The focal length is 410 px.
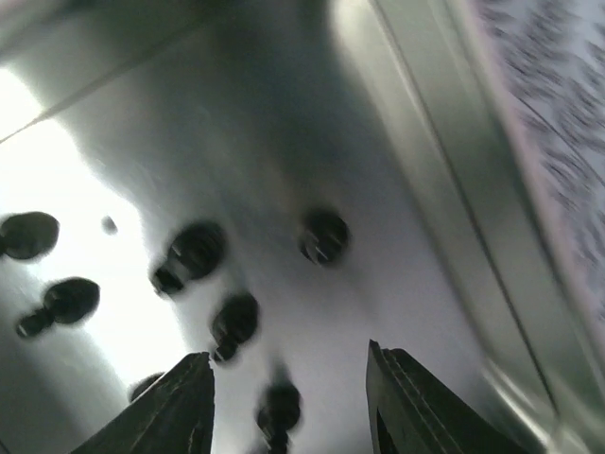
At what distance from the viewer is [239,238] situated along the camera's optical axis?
0.420 ft

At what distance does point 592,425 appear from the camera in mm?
146

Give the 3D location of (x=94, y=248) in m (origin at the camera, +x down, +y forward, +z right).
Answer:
(0.007, 0.128, -0.067)

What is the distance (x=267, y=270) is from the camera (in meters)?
0.13

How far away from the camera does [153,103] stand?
0.12 meters

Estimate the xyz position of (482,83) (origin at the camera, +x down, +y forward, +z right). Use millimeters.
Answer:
(-43, 123, 54)

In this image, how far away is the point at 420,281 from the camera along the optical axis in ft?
0.43

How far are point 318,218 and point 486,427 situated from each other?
7.8 centimetres

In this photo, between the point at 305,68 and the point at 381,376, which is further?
the point at 305,68

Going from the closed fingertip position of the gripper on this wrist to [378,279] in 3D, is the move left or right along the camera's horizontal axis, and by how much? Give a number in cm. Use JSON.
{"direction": "right", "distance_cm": 2.5}

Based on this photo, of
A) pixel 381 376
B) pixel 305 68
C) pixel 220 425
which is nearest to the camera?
pixel 381 376

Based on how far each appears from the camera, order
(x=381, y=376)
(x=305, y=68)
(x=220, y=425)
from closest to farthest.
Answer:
(x=381, y=376) → (x=305, y=68) → (x=220, y=425)

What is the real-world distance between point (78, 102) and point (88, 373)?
3.51 inches

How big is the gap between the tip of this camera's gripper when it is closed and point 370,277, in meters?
0.05

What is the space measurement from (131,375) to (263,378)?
1.77 inches

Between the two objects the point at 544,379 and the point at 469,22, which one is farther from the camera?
the point at 544,379

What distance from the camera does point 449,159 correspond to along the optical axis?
12.8 centimetres

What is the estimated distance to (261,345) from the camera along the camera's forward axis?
0.14m

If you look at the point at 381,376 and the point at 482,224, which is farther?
the point at 482,224

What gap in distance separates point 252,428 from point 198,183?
3.45 inches

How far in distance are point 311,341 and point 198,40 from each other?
0.329 feet

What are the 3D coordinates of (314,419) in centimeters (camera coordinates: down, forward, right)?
(6.7, 14.1, 0.4)

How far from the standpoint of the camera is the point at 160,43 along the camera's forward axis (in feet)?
0.39

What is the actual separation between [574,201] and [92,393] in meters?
0.17

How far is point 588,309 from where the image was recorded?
0.14 meters

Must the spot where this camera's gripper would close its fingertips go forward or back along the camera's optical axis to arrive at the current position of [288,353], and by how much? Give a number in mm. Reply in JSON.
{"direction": "forward", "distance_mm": 41}

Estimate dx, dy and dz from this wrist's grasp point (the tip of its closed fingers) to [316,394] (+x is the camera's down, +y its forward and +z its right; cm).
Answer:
(2.3, 4.4, 0.5)
